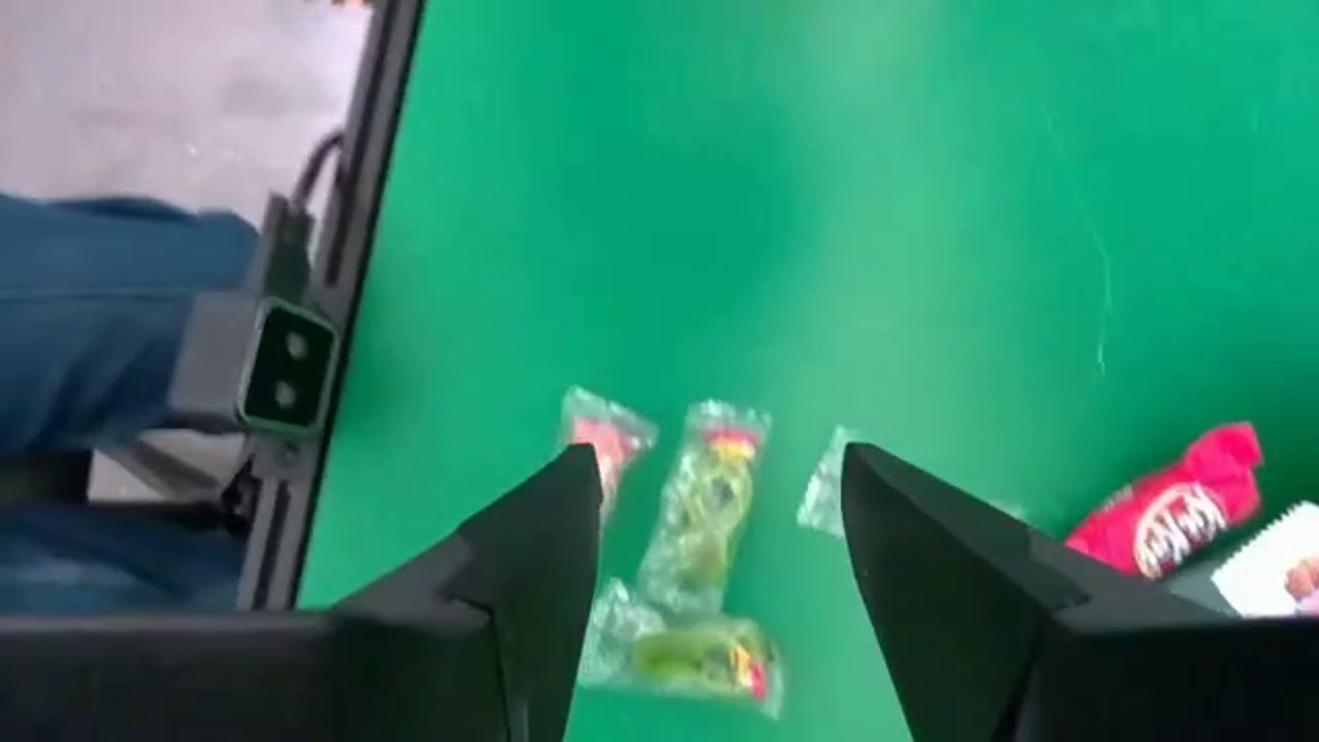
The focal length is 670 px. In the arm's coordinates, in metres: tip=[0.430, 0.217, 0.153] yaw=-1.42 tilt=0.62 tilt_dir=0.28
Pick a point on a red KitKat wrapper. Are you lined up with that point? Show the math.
Red KitKat wrapper: at (1169, 512)
Spot straight below the gripper: (721, 516)
Error right in the image ≈ 0.148 m
Error up in the image ≈ 0.000 m
Image right, in the arm's axes = (cos(yaw), sin(yaw)) = (cos(-1.42), sin(-1.42)) = (0.150, -0.989)
Image up, in the arm's axes = (-sin(yaw), cos(yaw)) = (0.989, 0.150)
Move = error right * image right + error up * image up = 0.148 * (0.150, -0.989) + 0.000 * (0.989, 0.150) = (0.022, -0.146) m
New position = tip + move = (0.430, 0.217) + (0.022, -0.146) = (0.452, 0.071) m
Length of the move = sqrt(0.022^2 + (-0.146)^2) = 0.148 m
Lined up (within 0.02 m)? 0.148 >= 0.02, so no
